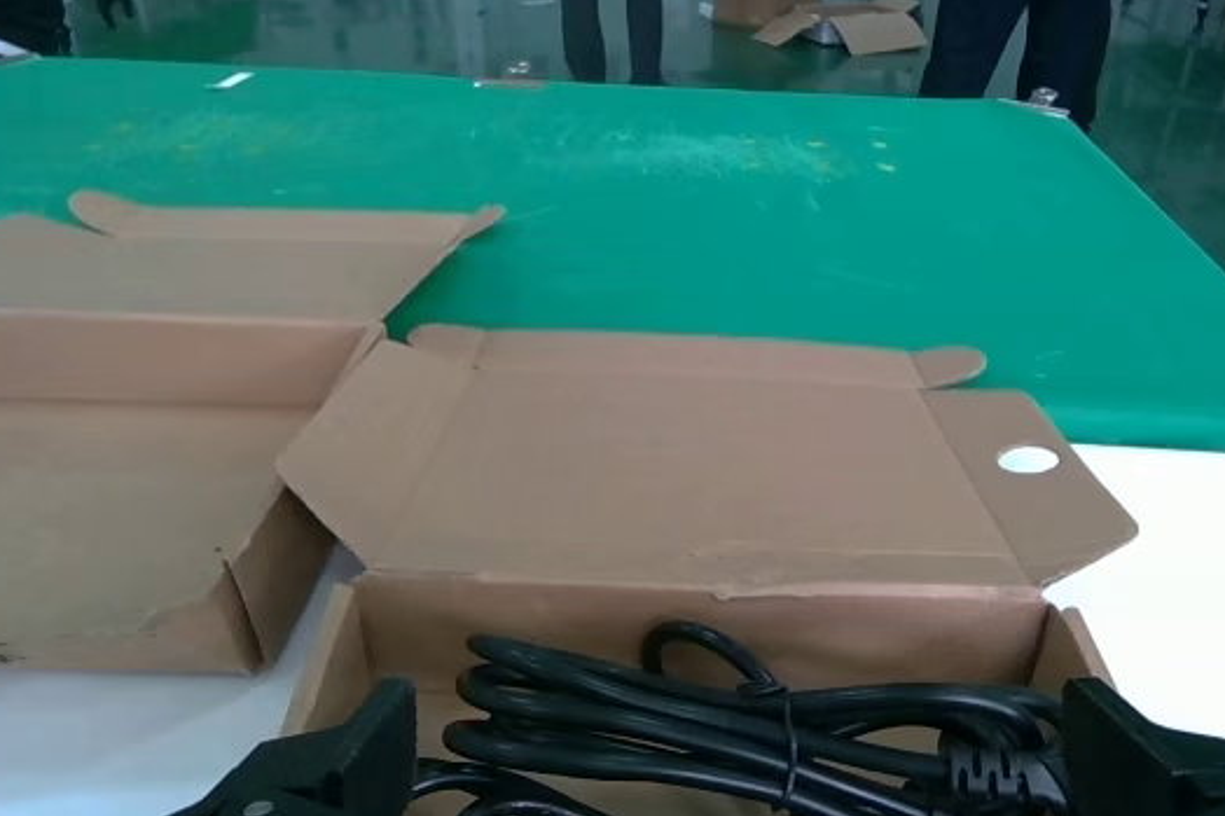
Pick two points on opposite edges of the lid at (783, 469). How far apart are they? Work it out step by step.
True size ≈ 31.6 cm
Edges: (291, 447), (1097, 483)
Size in the image = √((1097 − 291)² + (483 − 447)²) = 807 px
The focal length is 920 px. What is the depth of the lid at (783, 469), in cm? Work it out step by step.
Distance from the camera = focal length × true size / size in the image = 920 × 31.6 / 807 = 36.0 cm
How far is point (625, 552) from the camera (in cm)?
32.9
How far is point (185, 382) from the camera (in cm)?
46.9
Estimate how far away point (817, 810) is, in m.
0.24
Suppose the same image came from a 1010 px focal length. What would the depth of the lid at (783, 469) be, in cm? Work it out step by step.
Distance from the camera = focal length × true size / size in the image = 1010 × 31.6 / 807 = 39.5 cm
